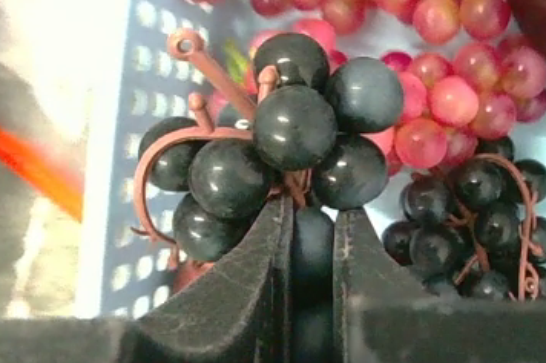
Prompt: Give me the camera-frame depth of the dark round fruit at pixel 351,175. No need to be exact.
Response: Looks like 13 centimeters.

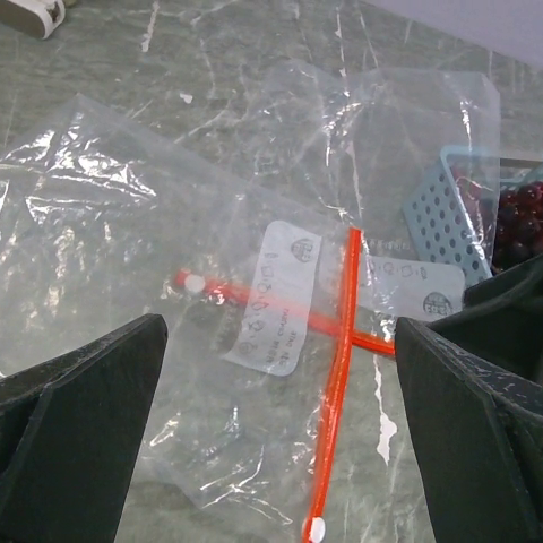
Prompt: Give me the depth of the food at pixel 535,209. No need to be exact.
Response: Looks like 39 centimeters.

